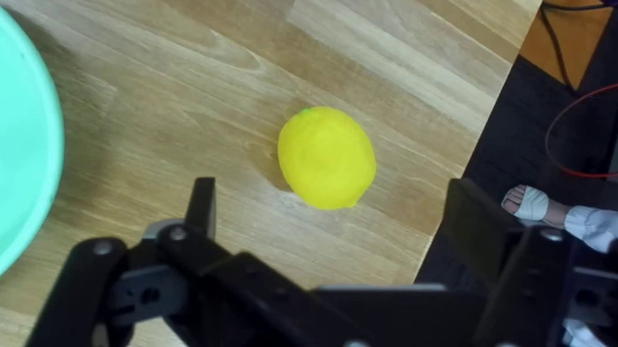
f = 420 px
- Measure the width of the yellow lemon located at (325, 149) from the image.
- Around 5.6 cm
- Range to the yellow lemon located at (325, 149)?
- Around 21.6 cm
